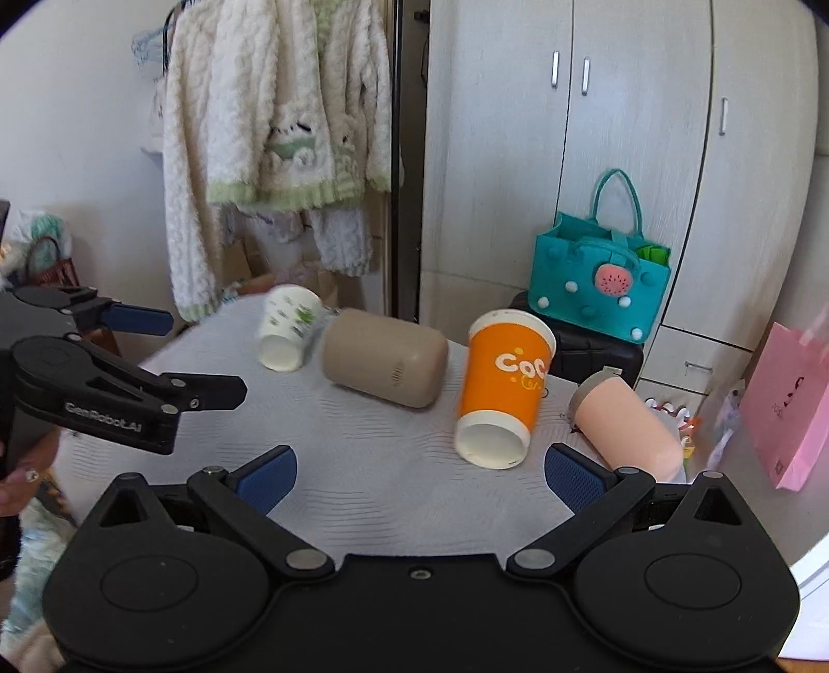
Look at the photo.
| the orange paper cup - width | 6.7 centimetres |
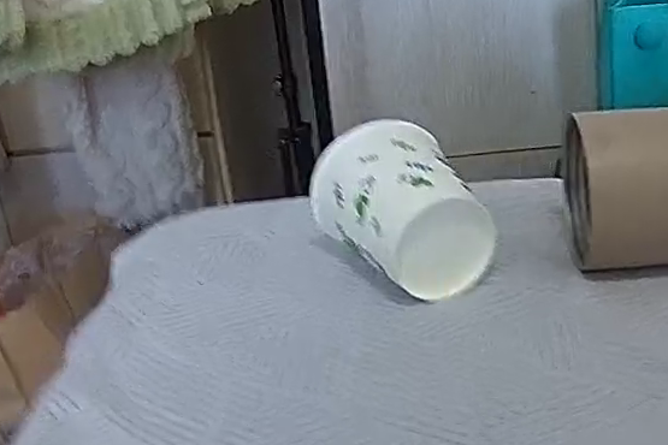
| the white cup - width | 6.0 centimetres |
